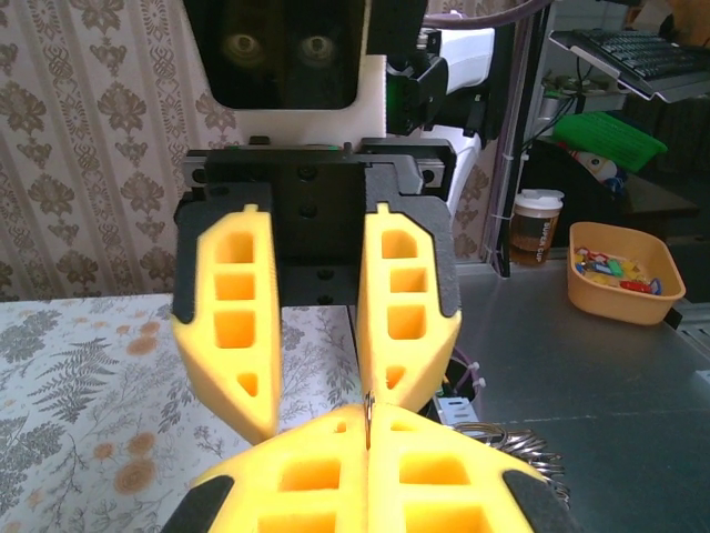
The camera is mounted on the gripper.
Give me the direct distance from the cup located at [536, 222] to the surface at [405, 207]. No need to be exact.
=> It comes to 0.73 m.
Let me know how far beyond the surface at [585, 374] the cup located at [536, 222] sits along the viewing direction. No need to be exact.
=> Around 0.19 m deeper.
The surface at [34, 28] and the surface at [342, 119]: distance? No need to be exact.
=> That's roughly 0.66 m.
